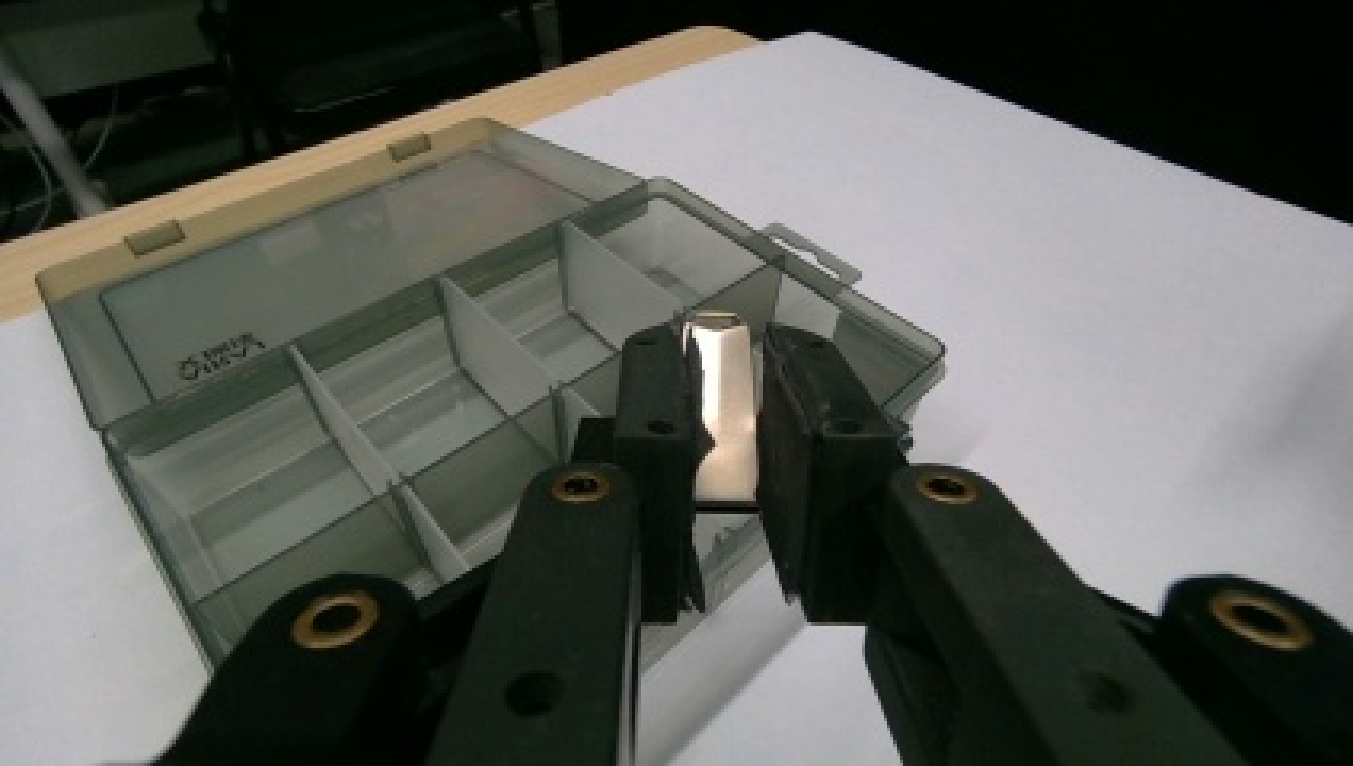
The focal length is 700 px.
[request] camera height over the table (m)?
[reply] Approx. 0.181 meters
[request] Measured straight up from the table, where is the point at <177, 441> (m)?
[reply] Approx. 0.026 meters
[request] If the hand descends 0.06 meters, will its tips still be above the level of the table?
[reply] Yes
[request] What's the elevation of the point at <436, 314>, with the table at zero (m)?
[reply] Approx. 0.027 meters
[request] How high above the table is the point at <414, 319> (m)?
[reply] Approx. 0.029 meters
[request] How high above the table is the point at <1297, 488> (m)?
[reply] Approx. 0.000 meters
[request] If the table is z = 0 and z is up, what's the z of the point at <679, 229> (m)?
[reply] Approx. 0.026 meters
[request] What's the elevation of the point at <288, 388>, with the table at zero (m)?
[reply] Approx. 0.026 meters
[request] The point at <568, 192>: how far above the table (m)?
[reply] Approx. 0.019 meters
